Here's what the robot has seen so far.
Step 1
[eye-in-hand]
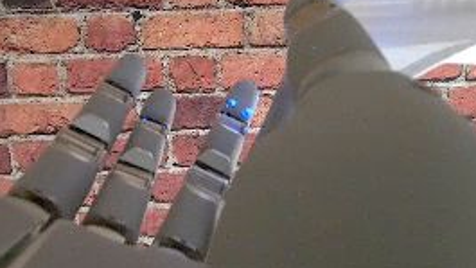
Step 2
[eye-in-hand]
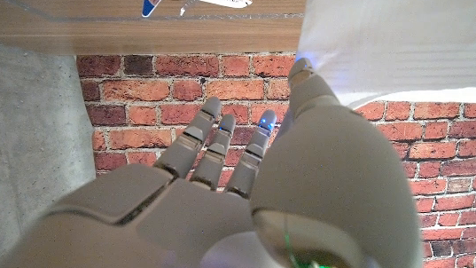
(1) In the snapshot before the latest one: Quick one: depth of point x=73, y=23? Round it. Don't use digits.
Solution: Seventy centimetres
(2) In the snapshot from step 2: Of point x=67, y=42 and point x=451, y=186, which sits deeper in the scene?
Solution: Point x=451, y=186
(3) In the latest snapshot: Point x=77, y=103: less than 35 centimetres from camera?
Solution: Nope
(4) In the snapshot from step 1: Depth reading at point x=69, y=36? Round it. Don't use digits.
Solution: Seventy-one centimetres
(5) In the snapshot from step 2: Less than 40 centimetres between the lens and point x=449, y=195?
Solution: Nope
